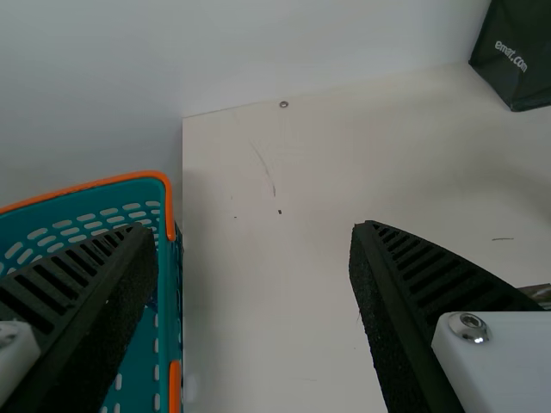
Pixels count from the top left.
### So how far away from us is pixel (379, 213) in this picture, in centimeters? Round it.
around 41 centimeters

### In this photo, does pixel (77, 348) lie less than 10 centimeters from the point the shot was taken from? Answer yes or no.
yes

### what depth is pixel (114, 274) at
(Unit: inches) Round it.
around 4 inches

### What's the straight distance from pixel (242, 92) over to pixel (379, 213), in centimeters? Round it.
around 29 centimeters

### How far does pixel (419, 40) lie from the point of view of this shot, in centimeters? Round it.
around 51 centimeters

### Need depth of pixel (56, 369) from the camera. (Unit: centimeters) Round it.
around 6 centimeters

